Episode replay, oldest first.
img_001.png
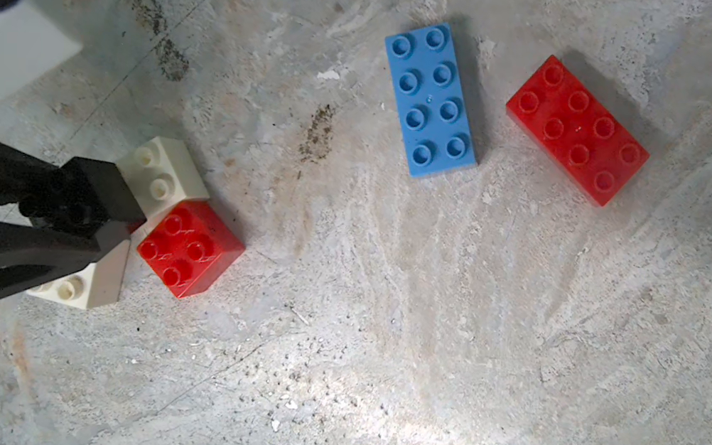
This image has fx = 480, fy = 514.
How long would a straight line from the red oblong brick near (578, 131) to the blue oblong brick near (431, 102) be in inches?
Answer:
2.7
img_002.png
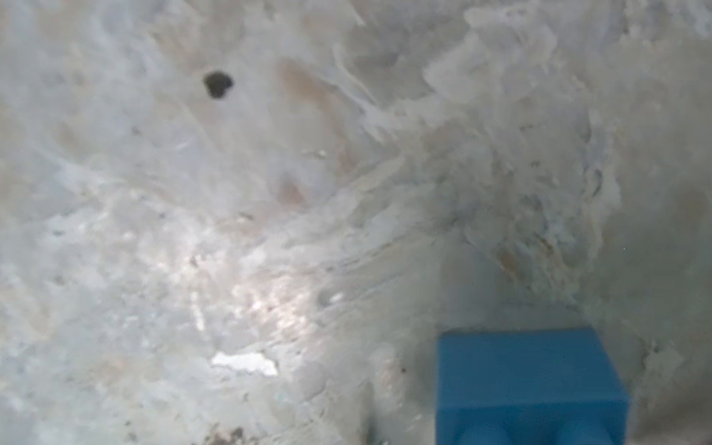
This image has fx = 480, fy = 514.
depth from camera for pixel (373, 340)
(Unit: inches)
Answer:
3.8
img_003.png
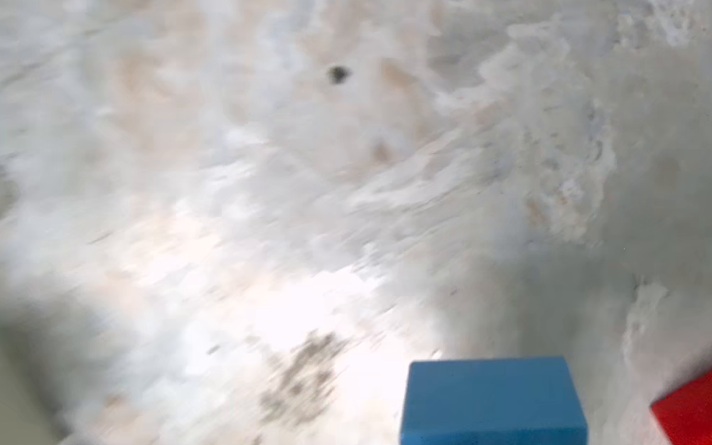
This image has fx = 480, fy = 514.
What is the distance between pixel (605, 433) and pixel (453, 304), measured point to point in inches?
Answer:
2.3
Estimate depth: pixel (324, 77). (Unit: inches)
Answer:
4.6
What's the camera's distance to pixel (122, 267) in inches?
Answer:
5.5
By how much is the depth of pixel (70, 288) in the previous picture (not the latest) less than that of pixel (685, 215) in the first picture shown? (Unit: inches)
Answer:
3.8
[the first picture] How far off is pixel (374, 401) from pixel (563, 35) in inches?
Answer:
7.7
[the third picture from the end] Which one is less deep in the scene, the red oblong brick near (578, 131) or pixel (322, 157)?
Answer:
red oblong brick near (578, 131)
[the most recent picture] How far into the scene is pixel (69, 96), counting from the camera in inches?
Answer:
5.1
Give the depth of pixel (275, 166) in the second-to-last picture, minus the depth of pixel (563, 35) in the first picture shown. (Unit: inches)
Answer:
-5.1
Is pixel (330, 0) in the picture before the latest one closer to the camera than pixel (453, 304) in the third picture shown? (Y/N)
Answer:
Y
